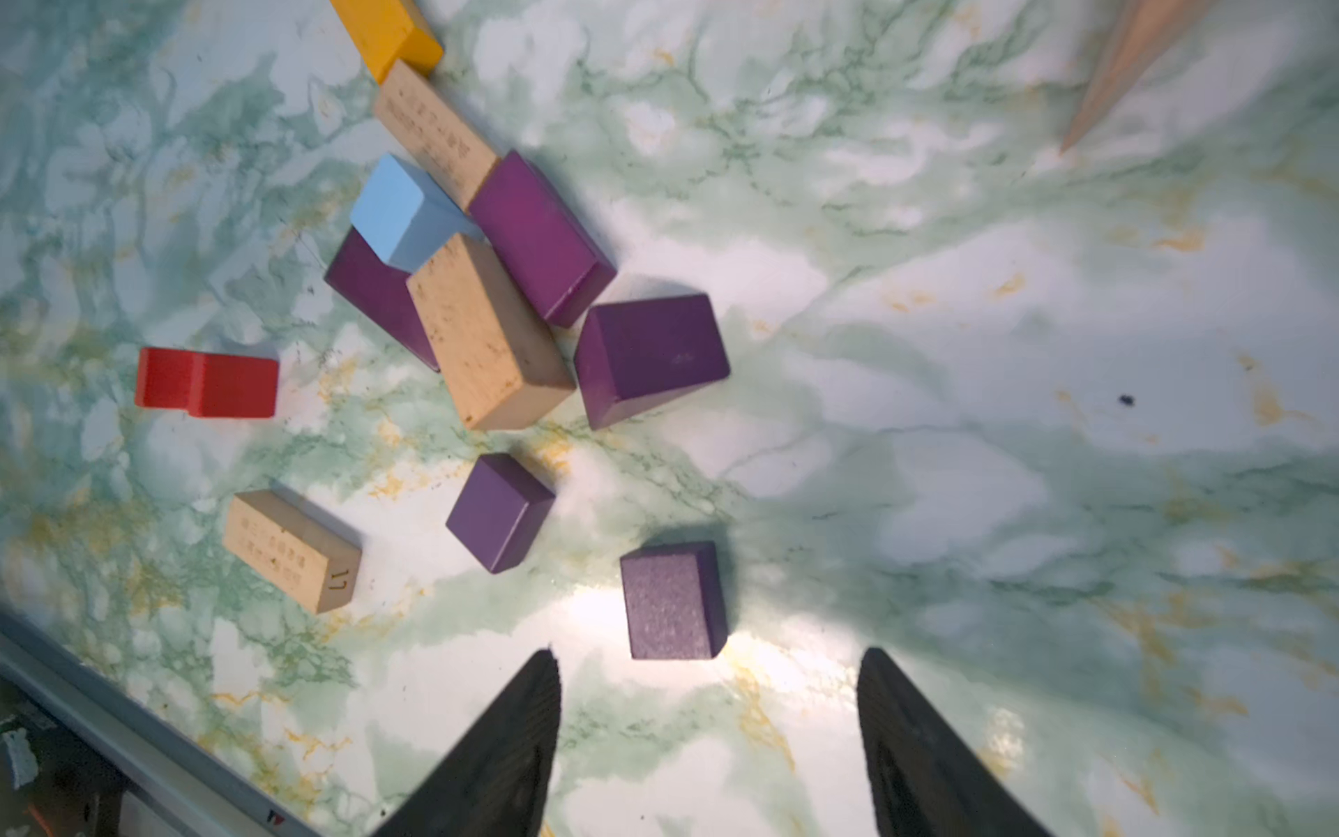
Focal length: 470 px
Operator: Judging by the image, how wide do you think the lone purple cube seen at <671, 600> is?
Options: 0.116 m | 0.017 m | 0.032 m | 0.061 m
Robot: 0.032 m
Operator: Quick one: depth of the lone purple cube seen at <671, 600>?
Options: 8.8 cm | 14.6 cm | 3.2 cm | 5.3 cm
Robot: 14.6 cm
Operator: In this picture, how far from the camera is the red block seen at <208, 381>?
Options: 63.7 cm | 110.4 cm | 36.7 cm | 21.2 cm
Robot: 21.2 cm
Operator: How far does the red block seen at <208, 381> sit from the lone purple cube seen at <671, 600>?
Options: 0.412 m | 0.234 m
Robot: 0.234 m
